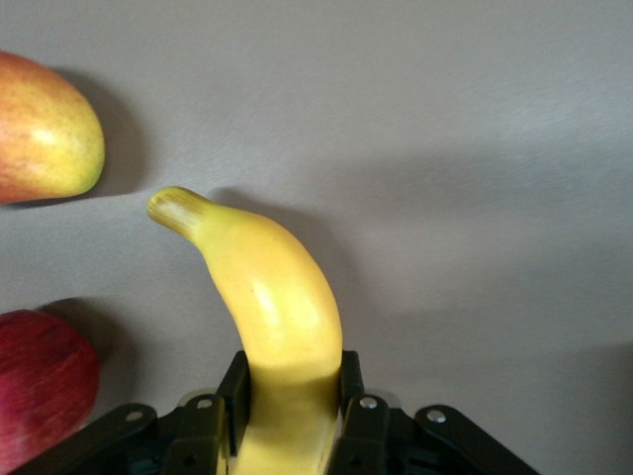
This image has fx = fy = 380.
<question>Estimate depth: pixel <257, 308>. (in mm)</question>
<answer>139</answer>
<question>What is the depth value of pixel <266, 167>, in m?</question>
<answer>0.180</answer>
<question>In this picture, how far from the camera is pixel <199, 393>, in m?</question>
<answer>0.195</answer>
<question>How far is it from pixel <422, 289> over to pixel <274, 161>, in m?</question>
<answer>0.093</answer>
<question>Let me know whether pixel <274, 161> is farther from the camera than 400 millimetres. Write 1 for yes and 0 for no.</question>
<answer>0</answer>
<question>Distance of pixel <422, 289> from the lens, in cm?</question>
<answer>18.3</answer>
